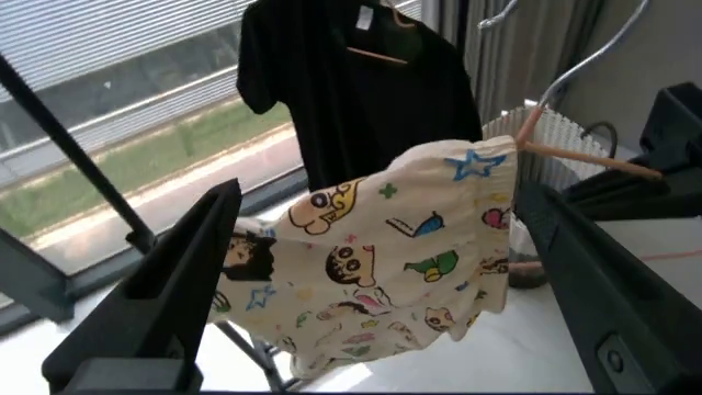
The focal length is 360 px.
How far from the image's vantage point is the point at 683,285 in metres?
1.145

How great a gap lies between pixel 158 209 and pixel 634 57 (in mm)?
2061

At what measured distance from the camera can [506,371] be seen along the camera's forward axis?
1063mm

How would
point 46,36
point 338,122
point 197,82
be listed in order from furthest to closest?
point 197,82 → point 46,36 → point 338,122

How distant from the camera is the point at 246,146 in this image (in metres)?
1.518

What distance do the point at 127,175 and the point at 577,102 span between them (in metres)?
2.008

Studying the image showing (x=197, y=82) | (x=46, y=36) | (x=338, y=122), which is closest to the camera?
(x=338, y=122)

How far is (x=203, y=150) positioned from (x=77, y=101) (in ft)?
1.410

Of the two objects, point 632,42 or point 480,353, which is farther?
point 632,42

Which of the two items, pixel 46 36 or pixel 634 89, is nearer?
pixel 46 36

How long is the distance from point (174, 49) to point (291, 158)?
66.0 centimetres

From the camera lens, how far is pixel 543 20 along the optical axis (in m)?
1.519

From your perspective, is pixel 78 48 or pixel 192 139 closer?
pixel 78 48

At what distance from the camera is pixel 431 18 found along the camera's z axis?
126.6 centimetres

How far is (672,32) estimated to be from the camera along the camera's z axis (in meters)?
1.343

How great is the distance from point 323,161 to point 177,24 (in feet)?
2.535

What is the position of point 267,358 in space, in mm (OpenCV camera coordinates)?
(-260, 508, 1145)

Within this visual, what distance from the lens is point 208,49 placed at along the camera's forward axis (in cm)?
122.6

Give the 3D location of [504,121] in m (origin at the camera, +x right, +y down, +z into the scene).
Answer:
(0.498, -0.251, 1.147)

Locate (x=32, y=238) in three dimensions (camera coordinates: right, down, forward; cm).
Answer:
(-116.6, 14.4, 131.6)

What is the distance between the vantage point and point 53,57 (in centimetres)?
103.4

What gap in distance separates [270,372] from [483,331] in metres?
0.688

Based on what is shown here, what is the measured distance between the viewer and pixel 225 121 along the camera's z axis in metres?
1.406
